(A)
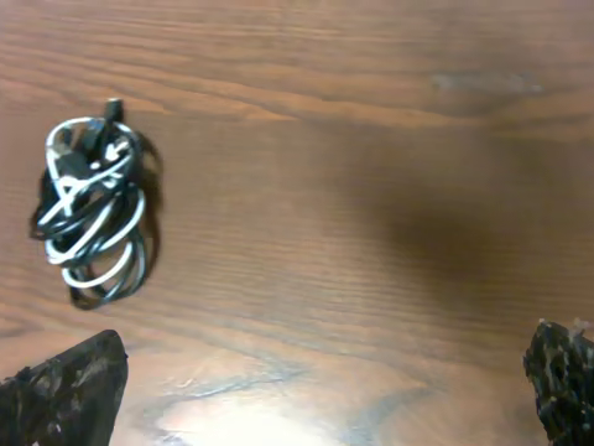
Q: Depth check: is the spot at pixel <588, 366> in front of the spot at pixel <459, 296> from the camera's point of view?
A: yes
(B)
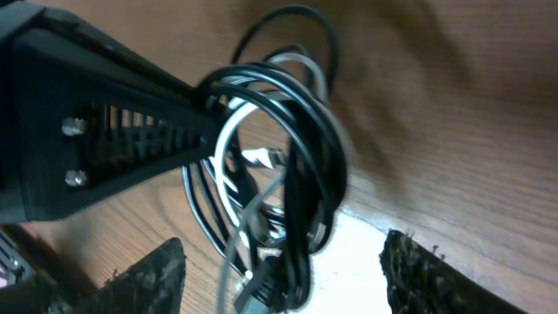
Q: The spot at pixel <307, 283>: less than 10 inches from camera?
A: yes
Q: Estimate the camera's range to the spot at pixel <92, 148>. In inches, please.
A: about 4.1 inches
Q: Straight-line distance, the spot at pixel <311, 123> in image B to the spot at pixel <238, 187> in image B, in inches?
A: about 1.9 inches
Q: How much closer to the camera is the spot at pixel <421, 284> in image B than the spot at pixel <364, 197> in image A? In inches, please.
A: 8.2 inches
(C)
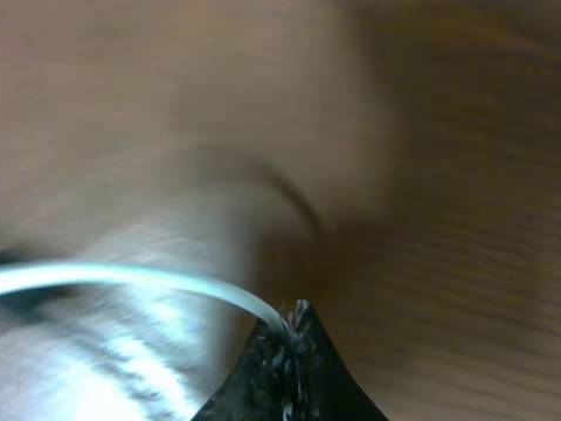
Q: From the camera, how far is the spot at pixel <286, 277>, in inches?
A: about 4.3 inches
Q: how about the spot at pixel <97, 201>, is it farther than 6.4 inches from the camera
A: no
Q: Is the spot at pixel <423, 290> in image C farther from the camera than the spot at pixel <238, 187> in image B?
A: no
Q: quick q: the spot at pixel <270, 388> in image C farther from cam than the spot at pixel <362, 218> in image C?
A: no
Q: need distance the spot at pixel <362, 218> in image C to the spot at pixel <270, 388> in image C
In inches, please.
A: about 2.4 inches
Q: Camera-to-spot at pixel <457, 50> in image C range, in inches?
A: about 4.4 inches
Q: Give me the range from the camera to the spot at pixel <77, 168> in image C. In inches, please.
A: about 4.3 inches
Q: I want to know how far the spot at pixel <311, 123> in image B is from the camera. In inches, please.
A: about 4.3 inches
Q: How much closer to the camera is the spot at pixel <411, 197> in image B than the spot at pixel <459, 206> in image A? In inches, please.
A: 3.5 inches
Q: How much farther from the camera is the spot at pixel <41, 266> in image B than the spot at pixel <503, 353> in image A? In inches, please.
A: 6.2 inches
